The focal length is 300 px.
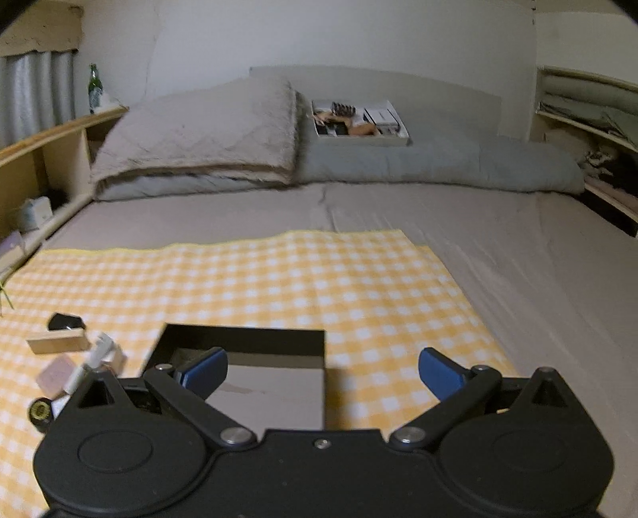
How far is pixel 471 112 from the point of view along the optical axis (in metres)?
1.12

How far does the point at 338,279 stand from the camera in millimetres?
508

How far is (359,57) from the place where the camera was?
970mm

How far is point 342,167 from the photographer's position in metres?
0.91

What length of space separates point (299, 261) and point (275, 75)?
0.82 m

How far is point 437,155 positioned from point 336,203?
446 mm

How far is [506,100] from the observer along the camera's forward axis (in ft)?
3.56

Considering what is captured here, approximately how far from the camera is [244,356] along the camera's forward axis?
35.5 cm

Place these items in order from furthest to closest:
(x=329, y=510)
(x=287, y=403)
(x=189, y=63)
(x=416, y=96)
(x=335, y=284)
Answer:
1. (x=416, y=96)
2. (x=189, y=63)
3. (x=335, y=284)
4. (x=287, y=403)
5. (x=329, y=510)

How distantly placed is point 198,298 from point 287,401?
0.25 metres

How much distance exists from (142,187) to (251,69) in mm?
636

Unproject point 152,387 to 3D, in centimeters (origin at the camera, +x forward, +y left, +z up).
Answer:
(6.8, 4.8, -3.0)

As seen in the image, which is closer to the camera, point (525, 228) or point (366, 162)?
point (525, 228)

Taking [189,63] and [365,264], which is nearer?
[365,264]

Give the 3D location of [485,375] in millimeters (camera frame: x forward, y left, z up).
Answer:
(77, -49, -30)

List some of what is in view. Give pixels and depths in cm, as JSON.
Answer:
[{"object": "empty black box", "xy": [255, 371], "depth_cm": 35.1}]

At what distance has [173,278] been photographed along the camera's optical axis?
508 mm

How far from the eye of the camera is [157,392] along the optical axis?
0.07 m
